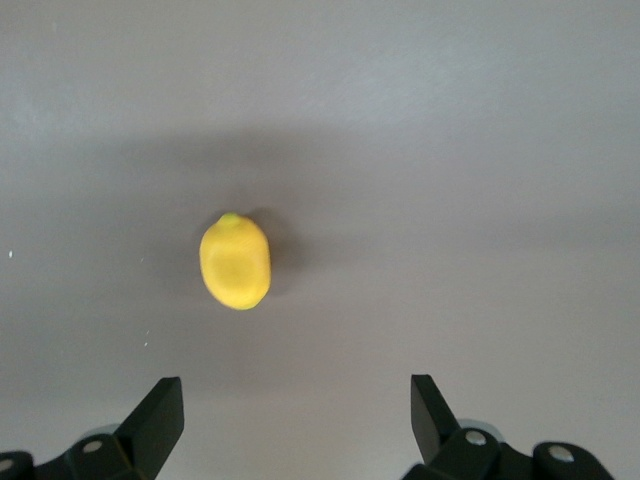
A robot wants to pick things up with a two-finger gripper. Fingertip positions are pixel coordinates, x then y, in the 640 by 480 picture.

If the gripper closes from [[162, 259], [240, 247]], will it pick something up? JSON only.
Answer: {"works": false, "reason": "finger_hits_object"}

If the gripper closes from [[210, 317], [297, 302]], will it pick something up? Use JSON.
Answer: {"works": false, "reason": "slips"}

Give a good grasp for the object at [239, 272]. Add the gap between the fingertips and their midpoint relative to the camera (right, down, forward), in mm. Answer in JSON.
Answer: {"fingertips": [[198, 262], [281, 253]], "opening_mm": 81, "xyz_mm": [-79, 16, 371]}

